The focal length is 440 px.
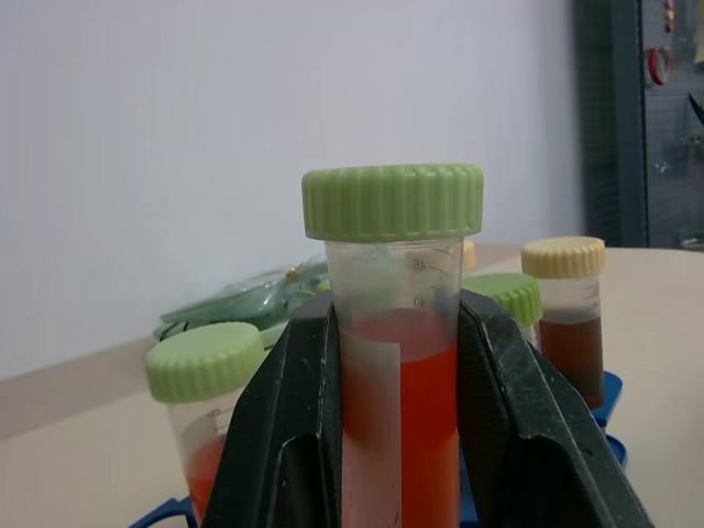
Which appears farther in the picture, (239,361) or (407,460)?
(239,361)

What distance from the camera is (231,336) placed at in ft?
0.47

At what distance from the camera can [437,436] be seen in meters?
0.08

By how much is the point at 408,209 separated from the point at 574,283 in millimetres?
149

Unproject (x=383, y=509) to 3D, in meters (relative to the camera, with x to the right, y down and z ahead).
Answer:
(0.006, 0.048, 0.084)

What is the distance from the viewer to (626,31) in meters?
0.98

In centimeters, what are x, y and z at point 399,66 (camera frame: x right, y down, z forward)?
(8.7, -36.8, 79.9)

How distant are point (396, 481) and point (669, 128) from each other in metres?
1.27

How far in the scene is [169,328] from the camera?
48.6 cm

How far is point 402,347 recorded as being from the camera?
0.07 m

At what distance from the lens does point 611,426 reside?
0.24 meters

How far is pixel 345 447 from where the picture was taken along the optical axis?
0.276 feet

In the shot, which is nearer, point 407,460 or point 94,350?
point 407,460

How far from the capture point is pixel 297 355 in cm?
7.0

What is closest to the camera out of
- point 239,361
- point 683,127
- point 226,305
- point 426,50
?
point 239,361

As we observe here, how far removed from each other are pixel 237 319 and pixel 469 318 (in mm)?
426
